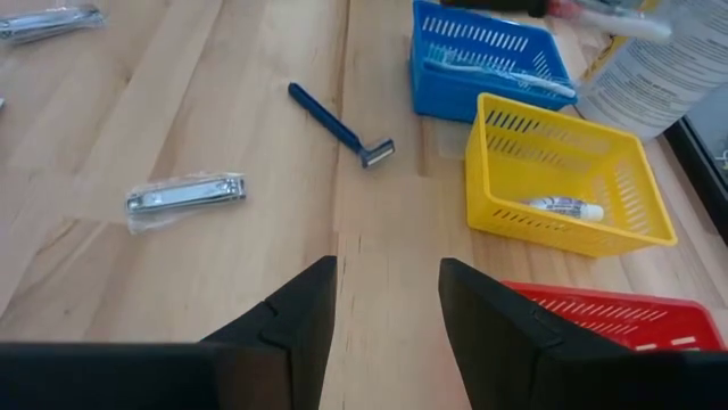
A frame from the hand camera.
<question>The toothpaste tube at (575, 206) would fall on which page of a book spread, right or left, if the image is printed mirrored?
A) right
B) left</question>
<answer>B</answer>
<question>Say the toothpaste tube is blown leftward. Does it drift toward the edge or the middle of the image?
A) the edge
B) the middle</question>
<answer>B</answer>
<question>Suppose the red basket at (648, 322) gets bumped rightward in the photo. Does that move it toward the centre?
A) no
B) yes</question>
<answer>A</answer>
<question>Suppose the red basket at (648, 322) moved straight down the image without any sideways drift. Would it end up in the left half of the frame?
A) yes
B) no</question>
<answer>B</answer>
